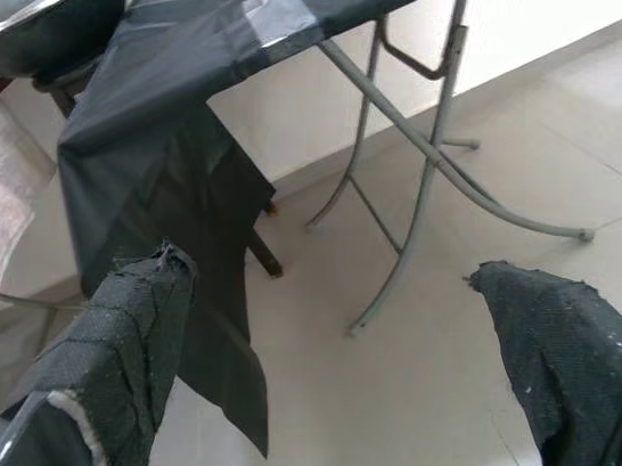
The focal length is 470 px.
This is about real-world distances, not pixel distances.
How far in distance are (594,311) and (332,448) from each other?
3.006ft

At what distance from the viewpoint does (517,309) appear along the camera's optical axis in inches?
3.44

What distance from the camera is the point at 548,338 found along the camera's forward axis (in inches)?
3.03

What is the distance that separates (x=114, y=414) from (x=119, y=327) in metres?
0.012

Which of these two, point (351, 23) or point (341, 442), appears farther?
point (341, 442)

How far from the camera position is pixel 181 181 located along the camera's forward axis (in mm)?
836

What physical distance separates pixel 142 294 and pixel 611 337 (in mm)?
73

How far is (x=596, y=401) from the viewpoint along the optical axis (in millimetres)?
65

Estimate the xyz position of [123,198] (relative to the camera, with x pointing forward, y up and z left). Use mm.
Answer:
(474, 36, 192)

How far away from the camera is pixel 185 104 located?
0.444 m

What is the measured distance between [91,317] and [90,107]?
47.9cm

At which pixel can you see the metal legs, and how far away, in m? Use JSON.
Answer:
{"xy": [431, 162], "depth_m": 0.834}

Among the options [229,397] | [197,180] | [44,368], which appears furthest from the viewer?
[197,180]

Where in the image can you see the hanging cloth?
(157,162)

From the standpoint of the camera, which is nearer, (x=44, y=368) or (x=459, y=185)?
(x=44, y=368)

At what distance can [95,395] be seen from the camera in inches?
2.46

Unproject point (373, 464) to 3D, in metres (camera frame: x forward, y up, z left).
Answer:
(0.853, -0.420, -0.113)

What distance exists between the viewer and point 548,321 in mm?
77

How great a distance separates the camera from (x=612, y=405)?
6.2cm
